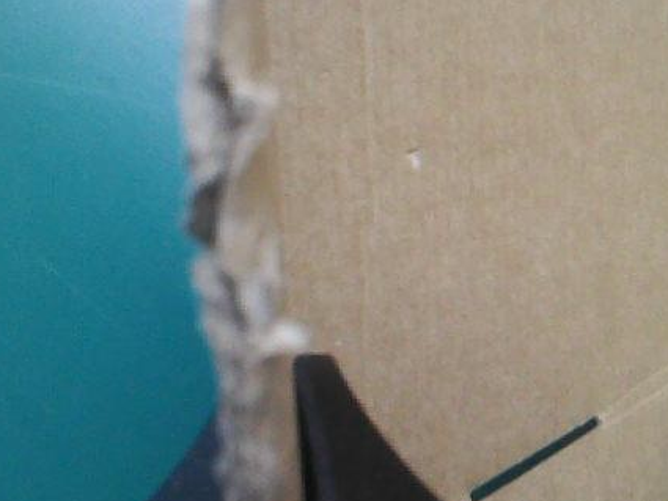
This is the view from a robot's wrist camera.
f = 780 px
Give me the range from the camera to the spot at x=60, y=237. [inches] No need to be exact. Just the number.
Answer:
13
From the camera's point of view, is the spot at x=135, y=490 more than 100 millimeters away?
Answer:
Yep.
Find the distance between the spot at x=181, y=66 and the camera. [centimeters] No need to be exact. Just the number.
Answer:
32
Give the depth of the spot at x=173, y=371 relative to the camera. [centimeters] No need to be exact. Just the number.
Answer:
33
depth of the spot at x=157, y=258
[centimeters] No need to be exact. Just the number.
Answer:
32
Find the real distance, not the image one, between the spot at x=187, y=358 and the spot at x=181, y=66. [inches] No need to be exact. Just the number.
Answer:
5
